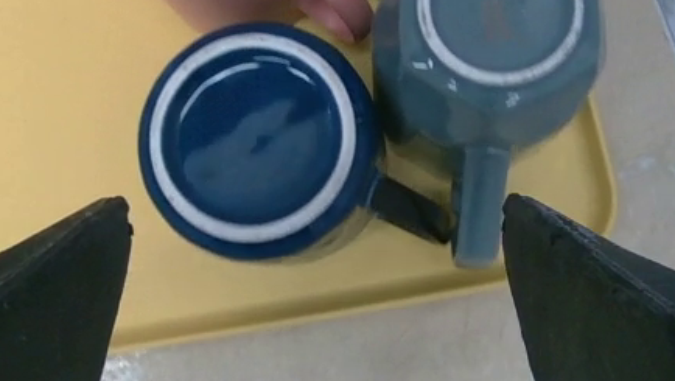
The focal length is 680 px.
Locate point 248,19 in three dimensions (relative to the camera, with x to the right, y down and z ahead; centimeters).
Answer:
(-3.9, -7.4, 28.6)

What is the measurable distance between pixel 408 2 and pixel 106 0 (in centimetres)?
18.6

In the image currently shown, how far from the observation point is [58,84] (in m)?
0.320

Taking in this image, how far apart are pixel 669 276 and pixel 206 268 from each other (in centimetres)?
23.5

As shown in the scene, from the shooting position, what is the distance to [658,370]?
3.37 inches

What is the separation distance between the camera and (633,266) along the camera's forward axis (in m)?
0.104

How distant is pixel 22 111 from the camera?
1.052 ft

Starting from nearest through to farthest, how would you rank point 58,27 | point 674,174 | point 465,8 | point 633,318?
point 633,318
point 465,8
point 674,174
point 58,27

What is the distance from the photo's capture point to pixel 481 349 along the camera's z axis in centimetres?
30.0

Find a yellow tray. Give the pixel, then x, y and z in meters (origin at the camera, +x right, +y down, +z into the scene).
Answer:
[20, 58], at (-0.156, -0.065, 0.322)

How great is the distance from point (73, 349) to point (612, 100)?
0.261 meters

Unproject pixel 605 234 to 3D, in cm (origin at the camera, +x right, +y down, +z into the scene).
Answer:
(11.4, 1.8, 29.4)

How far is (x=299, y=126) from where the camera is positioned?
0.226 metres

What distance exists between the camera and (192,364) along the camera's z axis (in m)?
0.309

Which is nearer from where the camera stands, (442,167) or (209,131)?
(209,131)

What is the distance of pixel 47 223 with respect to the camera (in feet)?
1.036

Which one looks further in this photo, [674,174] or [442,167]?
[674,174]

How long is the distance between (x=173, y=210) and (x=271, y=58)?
0.200ft
